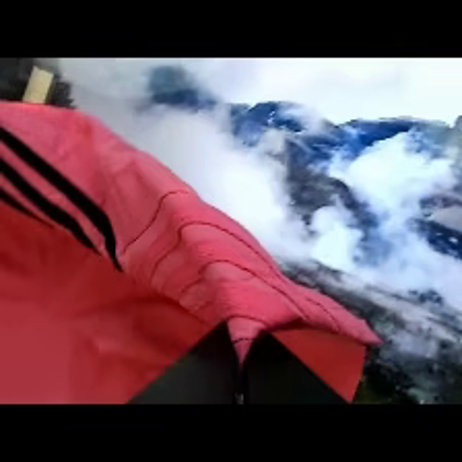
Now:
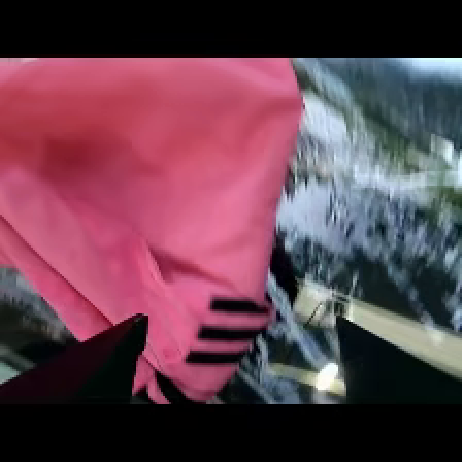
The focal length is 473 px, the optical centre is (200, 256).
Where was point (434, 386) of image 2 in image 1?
on the gripper
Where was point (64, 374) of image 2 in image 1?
on the gripper
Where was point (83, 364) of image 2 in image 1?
on the gripper
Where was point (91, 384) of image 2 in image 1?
on the gripper
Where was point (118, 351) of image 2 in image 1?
on the gripper
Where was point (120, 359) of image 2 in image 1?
on the gripper
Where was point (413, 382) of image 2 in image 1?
on the gripper
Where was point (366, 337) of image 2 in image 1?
on the gripper
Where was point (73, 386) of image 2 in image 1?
on the gripper
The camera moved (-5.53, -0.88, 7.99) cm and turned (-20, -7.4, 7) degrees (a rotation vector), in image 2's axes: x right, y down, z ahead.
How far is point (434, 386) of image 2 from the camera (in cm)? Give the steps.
In image 1: it moves with the camera, so can't triangulate
Depth by eye ≈ 11.1 cm
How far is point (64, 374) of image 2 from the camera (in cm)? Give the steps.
In image 1: it moves with the camera, so can't triangulate
Depth by eye ≈ 11.6 cm
